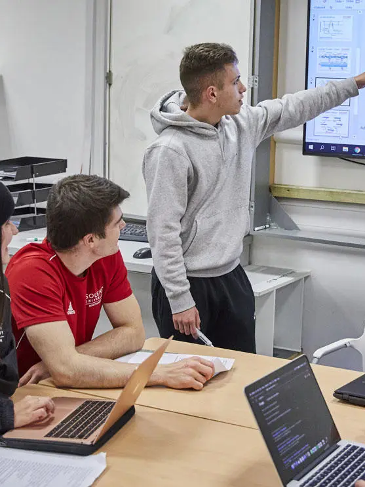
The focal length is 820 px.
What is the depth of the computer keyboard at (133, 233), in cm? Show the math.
Edge pixels: (120, 232), (147, 234)
Actual size ≈ 12.7 cm
Size in pixels = sqrt((147 - 120)^2 + (234 - 232)^2) = 27 px
Depth = focal length * actual size / size in pixels = 820 * 12.7 / 27 = 385.7 cm
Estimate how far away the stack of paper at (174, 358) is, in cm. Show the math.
Edge pixels: (126, 355), (232, 367)
Actual size ≈ 29.2 cm
Size in pixels = sqrt((232 - 126)^2 + (367 - 355)^2) = 107 px
Depth = focal length * actual size / size in pixels = 820 * 29.2 / 107 = 223.8 cm
